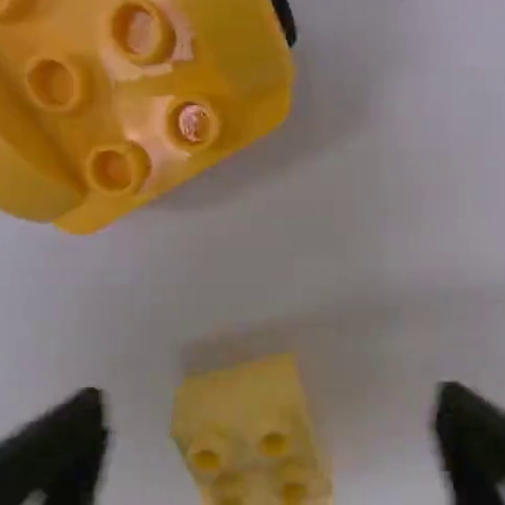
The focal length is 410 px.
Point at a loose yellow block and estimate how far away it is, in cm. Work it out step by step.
Location: (246, 405)
Endpoints: (184, 460), (311, 427)
Span in pixels = sqrt((311 - 184)^2 + (460 - 427)^2) = 131 px
True span: about 3.0 cm
Distance from the camera = focal length * true span / span in pixels = 410 * 3.0 / 131 = 9.4 cm
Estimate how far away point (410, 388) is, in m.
0.116
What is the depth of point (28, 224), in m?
0.097
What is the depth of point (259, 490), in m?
0.100
